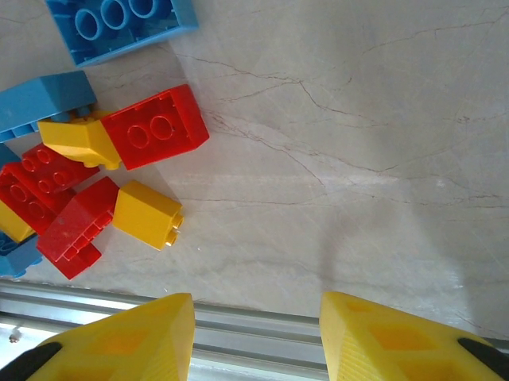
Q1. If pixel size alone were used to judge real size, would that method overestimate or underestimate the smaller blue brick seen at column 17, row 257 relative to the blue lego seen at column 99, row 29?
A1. underestimate

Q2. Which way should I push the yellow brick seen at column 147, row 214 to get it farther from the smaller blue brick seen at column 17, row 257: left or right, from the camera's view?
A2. right

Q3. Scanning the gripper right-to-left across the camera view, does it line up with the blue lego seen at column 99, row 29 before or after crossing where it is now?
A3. after

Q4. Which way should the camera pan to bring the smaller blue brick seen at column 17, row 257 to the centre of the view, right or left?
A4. left

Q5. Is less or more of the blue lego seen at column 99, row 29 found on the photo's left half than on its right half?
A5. more

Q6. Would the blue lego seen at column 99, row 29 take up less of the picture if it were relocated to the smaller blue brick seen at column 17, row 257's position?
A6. yes

